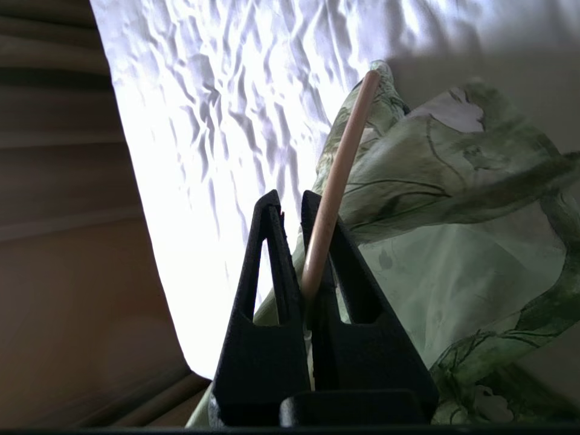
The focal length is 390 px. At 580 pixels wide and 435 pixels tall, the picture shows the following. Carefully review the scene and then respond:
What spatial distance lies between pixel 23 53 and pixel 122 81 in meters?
0.75

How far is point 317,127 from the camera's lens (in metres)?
0.51

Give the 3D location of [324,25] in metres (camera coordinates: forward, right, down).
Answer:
(0.464, 0.040, -0.228)

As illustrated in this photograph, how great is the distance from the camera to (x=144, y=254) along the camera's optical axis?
1.67 m

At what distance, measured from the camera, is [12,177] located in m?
1.37

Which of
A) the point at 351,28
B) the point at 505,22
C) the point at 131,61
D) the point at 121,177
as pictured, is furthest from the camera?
the point at 121,177

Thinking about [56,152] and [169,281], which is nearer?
[169,281]

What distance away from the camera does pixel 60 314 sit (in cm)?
141.5

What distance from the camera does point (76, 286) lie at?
1468mm

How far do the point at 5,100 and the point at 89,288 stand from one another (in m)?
0.77

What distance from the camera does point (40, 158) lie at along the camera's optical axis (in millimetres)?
1426

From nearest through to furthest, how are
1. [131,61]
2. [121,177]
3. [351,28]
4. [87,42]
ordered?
[351,28], [131,61], [87,42], [121,177]

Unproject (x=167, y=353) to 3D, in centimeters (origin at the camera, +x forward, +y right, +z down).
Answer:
(165.2, -53.8, 59.5)

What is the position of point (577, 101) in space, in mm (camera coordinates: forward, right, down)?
(324, 229, -93)

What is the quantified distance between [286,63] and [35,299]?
1.38 metres

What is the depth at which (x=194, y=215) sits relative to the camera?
28.32 inches

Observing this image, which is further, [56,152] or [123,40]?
[56,152]

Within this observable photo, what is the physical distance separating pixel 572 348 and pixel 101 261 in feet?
5.16

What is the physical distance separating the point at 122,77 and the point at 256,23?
0.39m

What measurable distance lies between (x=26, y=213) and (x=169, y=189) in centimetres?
98.8

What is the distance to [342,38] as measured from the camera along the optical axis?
453 mm

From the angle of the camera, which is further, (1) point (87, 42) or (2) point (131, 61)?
(1) point (87, 42)

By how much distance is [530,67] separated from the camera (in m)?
0.34
